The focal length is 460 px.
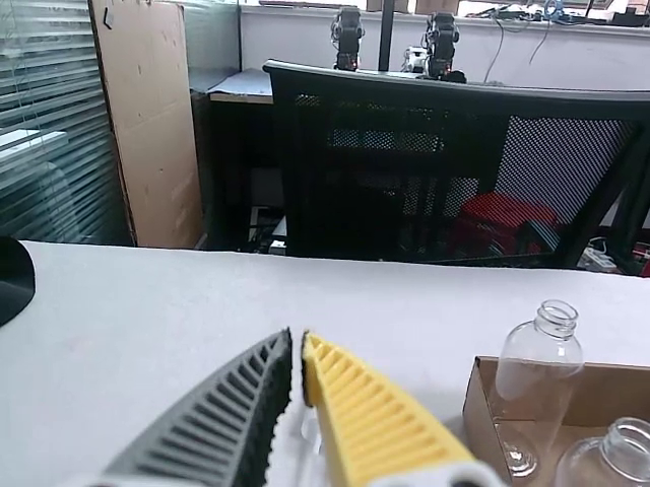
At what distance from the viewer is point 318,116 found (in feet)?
2.445

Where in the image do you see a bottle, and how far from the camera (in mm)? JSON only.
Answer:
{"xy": [538, 380], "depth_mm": 290}

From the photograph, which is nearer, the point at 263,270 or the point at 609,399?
the point at 609,399

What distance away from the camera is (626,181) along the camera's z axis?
704 mm

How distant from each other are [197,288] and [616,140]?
25.61 inches

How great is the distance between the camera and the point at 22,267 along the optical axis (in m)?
0.496

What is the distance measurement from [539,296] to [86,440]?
42.6cm

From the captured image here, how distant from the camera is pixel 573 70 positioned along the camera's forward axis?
1944 millimetres

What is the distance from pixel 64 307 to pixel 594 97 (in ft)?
2.327

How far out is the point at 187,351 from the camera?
0.395 m

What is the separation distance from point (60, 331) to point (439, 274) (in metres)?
0.383

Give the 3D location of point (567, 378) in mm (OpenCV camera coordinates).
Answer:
(147, 82, 283)

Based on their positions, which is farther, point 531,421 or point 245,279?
point 245,279

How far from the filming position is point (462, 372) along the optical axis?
1.251ft

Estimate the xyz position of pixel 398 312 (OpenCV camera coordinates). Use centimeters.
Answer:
(7.0, 6.7, 44.9)

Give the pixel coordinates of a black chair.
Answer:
[427,163]

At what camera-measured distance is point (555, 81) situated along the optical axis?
6.480ft

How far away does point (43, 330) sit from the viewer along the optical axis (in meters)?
0.428

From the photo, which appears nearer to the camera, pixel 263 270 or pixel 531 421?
pixel 531 421
